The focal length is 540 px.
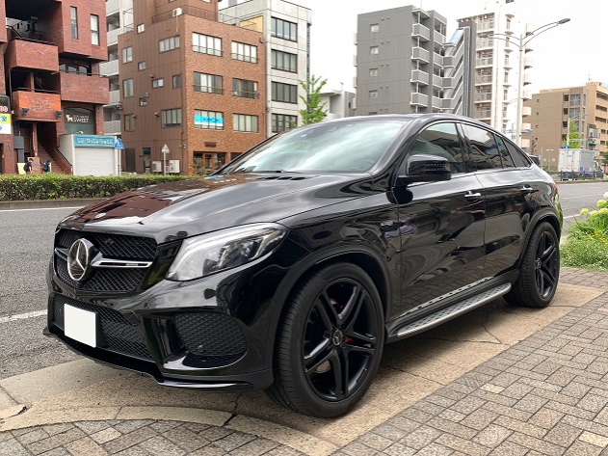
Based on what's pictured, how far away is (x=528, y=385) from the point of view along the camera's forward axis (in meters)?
3.03

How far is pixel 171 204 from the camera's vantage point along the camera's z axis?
264 centimetres

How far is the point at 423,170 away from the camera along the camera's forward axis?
3116 millimetres

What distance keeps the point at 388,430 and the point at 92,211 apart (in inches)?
73.0

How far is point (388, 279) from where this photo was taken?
9.46 ft

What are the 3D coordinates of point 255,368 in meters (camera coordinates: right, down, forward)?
(-0.20, 0.60, 2.29)

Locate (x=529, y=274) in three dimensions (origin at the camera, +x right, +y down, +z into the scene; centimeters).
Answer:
(184, 38, 442)

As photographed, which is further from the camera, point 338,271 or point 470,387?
point 470,387

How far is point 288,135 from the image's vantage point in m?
4.08

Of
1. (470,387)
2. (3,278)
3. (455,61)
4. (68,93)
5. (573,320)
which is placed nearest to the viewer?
(470,387)

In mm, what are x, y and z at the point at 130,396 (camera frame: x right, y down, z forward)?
(-941, 915, 2933)

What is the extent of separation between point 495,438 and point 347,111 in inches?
2737

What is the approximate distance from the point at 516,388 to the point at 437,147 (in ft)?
5.27

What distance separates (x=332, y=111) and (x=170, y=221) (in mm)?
67516

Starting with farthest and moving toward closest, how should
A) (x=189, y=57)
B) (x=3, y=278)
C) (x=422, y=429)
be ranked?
(x=189, y=57) > (x=3, y=278) > (x=422, y=429)

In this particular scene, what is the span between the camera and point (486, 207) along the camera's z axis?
3.79 m

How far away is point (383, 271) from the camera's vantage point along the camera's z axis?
2834 mm

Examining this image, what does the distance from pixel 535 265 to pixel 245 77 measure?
46.5 m

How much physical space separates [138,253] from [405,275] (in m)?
1.44

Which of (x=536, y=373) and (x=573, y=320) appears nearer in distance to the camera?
(x=536, y=373)

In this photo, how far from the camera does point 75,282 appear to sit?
2583 mm

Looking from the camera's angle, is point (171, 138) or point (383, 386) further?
point (171, 138)

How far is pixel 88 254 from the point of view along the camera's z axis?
2.50 m
